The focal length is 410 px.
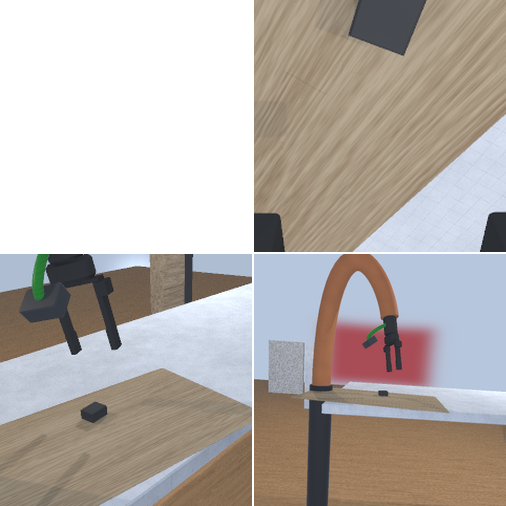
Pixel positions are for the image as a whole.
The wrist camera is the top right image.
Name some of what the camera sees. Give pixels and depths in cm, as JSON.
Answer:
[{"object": "block", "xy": [392, 0], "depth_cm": 16.9}]

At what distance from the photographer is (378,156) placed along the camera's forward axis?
23.2 centimetres

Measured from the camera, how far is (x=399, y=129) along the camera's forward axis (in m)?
0.221

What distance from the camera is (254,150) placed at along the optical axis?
24.3 centimetres

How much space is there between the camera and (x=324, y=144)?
23.3 centimetres
